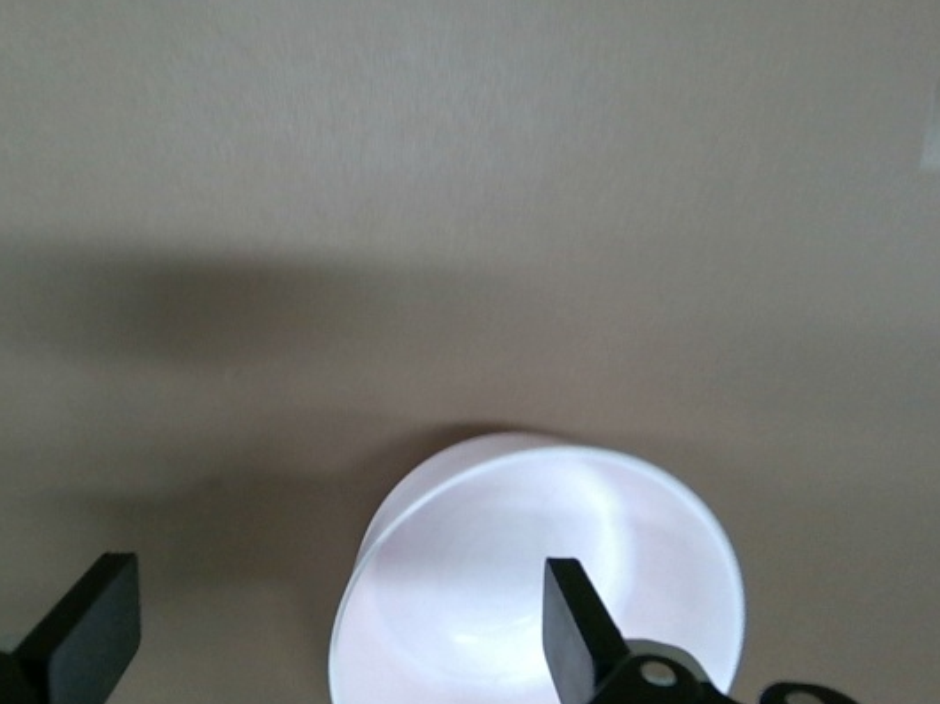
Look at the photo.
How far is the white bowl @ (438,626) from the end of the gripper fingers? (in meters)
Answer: 0.083 meters
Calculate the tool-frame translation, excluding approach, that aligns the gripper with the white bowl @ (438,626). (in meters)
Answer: 0.028 meters right and 0.049 meters down
